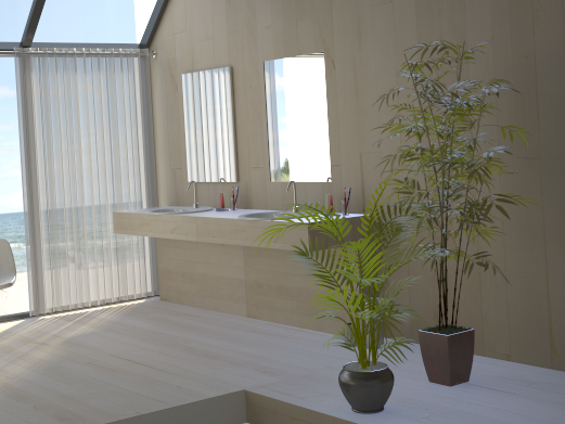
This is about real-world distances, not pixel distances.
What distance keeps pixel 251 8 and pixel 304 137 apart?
3.55ft

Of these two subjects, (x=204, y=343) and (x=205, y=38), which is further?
(x=205, y=38)

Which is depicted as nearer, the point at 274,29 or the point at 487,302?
the point at 487,302

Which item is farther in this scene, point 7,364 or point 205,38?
point 205,38

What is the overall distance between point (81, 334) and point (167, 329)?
60cm

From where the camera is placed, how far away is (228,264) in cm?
718

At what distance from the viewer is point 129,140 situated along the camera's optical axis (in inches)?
309

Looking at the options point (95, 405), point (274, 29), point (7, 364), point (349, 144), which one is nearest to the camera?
point (95, 405)

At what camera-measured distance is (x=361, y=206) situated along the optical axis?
6.21 meters

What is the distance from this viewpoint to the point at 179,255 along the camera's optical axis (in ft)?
25.2

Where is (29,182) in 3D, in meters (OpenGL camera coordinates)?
(-1.95, 0.22, -7.28)

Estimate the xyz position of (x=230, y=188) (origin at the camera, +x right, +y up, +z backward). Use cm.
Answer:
(-40, 18, -730)

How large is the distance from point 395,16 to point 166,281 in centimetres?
317

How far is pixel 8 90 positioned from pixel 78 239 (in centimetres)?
1045

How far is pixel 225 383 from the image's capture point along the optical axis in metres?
5.20

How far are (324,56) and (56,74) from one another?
230cm

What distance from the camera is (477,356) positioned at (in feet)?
18.3

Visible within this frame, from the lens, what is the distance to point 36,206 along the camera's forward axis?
736 cm

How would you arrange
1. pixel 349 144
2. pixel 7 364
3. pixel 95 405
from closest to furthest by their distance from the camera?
1. pixel 95 405
2. pixel 7 364
3. pixel 349 144

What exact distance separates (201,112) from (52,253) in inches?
63.5

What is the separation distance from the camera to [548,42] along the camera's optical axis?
5.01m

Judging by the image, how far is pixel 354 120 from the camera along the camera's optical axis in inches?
243

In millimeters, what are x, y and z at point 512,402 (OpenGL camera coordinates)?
(1065, -883, -4621)
